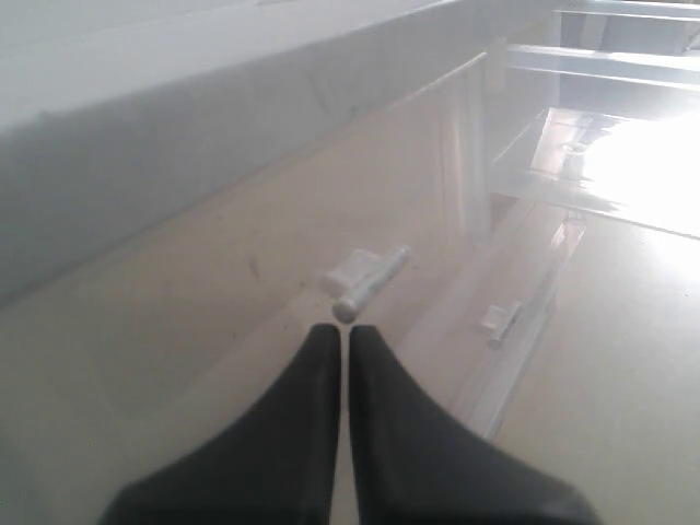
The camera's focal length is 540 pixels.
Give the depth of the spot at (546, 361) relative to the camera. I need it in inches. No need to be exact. Somewhere near 15 in.
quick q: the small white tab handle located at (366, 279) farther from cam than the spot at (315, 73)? Yep
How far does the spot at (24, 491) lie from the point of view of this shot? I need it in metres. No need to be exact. Estimated at 0.08 m.
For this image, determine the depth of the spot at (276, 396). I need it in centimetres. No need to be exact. 8 cm.
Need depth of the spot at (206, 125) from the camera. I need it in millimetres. 77 mm, roughly.
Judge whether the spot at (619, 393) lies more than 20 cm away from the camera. Yep
